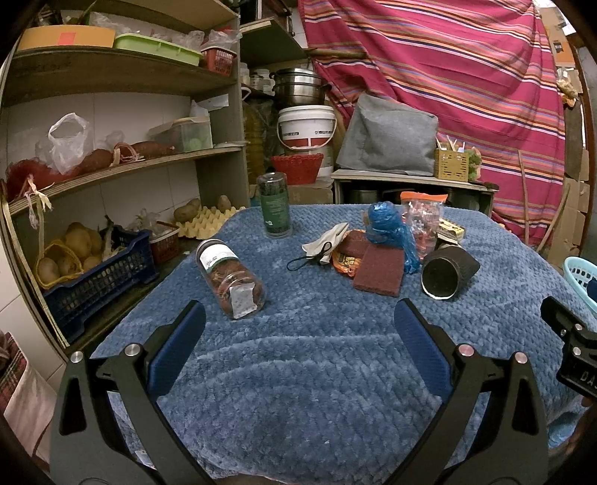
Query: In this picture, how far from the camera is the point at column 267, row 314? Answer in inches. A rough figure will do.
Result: Approximately 10 inches
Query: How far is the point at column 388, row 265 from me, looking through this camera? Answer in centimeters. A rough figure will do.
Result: Approximately 30 centimeters
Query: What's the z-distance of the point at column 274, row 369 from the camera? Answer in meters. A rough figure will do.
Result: Approximately 0.18 meters
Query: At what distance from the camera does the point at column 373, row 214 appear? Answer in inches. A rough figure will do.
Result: Approximately 12 inches
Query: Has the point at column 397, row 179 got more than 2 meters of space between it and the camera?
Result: No
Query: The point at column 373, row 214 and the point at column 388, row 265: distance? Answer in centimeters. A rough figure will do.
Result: Approximately 7 centimeters
